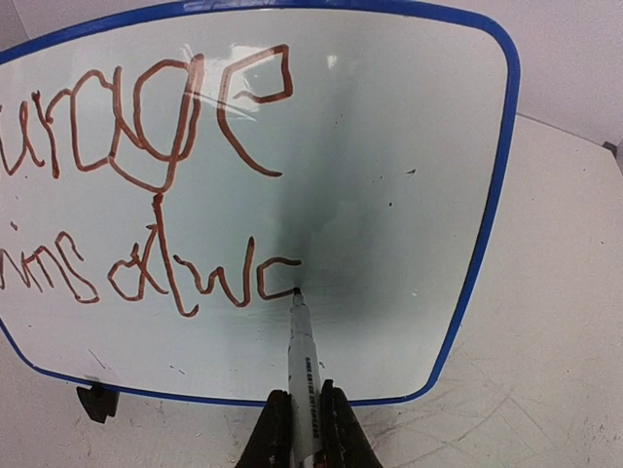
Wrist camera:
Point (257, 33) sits 9.8 cm from the camera.
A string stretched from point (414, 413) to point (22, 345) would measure 29.2 cm.
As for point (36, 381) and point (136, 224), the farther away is point (36, 381).
